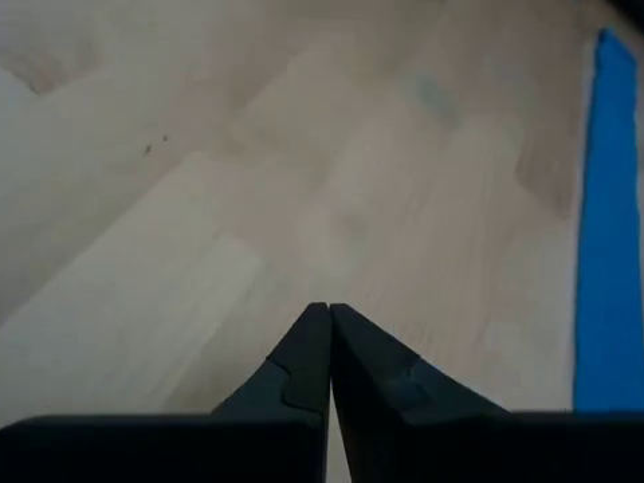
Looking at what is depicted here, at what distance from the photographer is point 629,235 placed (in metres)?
0.290

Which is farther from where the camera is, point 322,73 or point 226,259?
point 322,73

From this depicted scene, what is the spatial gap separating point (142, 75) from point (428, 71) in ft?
0.539

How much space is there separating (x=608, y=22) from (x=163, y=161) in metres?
0.544

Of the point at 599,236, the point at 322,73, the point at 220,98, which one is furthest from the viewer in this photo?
the point at 599,236

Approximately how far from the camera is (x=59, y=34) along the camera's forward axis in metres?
0.140

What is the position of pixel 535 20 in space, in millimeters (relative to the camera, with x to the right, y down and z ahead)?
(179, -186, 378)

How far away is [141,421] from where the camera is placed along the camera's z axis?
33 millimetres

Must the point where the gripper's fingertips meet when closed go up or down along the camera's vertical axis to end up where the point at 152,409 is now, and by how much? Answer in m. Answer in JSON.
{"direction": "down", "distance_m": 0.023}

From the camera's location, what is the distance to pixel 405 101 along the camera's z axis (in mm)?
227

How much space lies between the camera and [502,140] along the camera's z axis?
0.260 metres

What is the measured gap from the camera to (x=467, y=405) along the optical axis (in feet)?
0.194

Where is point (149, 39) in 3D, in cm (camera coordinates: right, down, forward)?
(-6.5, -7.6, 15.9)

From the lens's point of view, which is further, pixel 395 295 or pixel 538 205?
pixel 538 205

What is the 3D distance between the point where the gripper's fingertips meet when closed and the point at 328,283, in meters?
0.044

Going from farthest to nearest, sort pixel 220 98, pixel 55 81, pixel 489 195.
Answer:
pixel 489 195
pixel 220 98
pixel 55 81

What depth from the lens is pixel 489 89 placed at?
0.917 feet

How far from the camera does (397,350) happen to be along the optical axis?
7.8cm

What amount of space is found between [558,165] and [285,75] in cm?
19.0

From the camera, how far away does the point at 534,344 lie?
0.197 metres

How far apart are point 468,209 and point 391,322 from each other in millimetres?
83

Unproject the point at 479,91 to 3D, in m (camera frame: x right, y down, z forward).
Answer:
(0.096, -0.091, 0.273)

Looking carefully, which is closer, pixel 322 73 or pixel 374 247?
pixel 374 247

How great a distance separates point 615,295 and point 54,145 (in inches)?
10.92

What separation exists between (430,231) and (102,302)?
0.440 ft

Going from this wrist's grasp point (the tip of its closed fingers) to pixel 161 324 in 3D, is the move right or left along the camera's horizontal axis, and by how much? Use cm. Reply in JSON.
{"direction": "left", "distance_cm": 4.7}

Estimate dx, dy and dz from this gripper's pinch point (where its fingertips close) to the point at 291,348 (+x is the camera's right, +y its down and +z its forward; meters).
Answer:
(-0.007, -0.001, -0.033)
